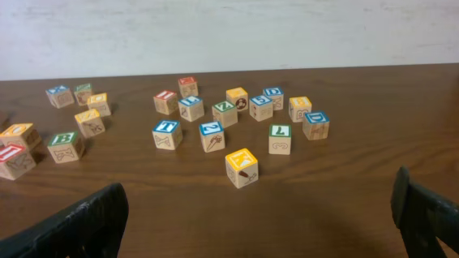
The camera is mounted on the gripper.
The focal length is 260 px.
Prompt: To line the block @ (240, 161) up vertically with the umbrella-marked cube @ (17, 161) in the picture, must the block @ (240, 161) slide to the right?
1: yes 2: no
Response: 2

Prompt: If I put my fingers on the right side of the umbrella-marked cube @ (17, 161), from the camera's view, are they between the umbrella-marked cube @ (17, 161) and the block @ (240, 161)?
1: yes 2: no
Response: 1

